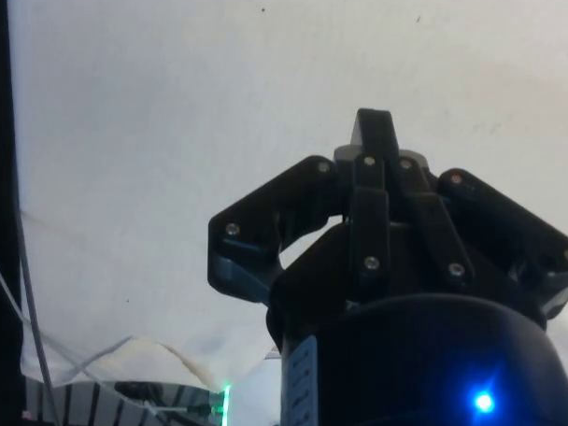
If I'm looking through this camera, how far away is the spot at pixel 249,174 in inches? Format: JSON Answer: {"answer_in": 21.6}
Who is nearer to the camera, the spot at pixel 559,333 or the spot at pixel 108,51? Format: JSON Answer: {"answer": "spot at pixel 108,51"}
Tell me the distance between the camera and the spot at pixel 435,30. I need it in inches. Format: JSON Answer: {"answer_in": 17.5}
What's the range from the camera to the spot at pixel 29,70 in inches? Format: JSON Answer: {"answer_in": 18.5}
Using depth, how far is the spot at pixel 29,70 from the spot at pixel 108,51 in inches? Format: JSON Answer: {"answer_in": 2.8}
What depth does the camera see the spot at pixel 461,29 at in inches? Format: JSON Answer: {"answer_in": 17.5}
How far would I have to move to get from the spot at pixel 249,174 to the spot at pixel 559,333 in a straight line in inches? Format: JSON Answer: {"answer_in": 18.8}
